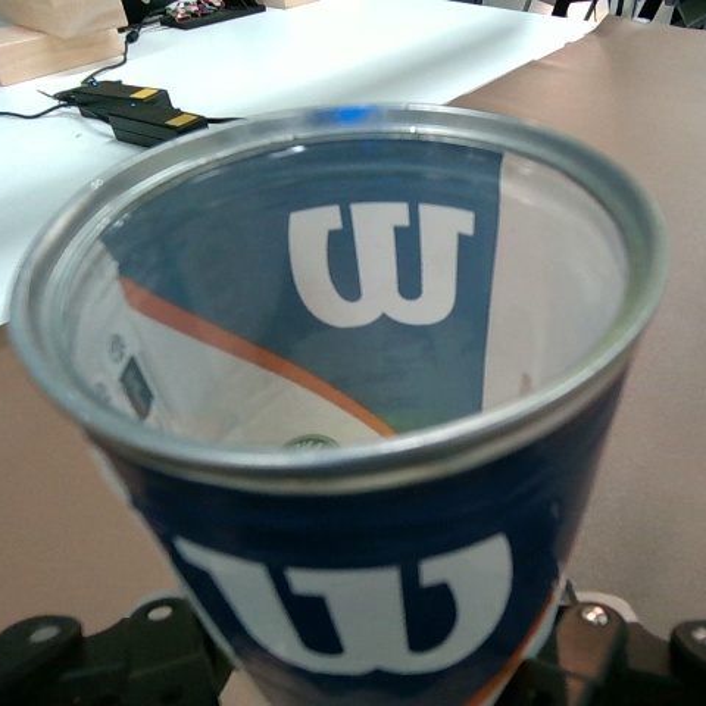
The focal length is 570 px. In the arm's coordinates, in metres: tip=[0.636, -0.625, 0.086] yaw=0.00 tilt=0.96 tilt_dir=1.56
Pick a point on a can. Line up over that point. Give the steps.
Can: pixel (340, 334)
Spot straight below the gripper: (392, 574)
Gap right in the picture ~ -0.012 m
Gap up in the picture ~ 0.034 m
Picture right, in the arm's axes = (cos(yaw), sin(yaw)) = (cos(0.00), sin(0.00)) = (1.000, 0.000)
Picture up, in the arm's axes = (-sin(yaw), cos(yaw)) = (0.000, 1.000)
Move = gap right * picture right + gap up * picture up = -0.012 * (1.000, 0.000) + 0.034 * (0.000, 1.000) = (-0.012, 0.034) m
New position = tip + move = (0.636, -0.625) + (-0.012, 0.034) = (0.624, -0.591) m
Distance to move = sqrt((-0.012)**2 + 0.034**2) = 0.036 m
Lined up already (within 0.02 m)? 0.036 >= 0.02, so no
